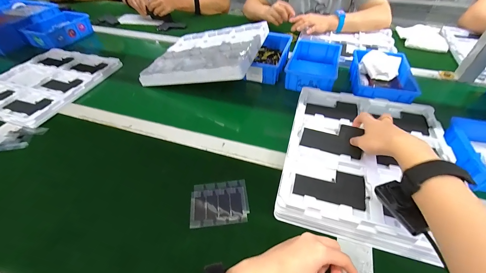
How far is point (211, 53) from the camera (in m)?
0.640
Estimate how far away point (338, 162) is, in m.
0.395
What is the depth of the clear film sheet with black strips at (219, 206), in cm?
39.0
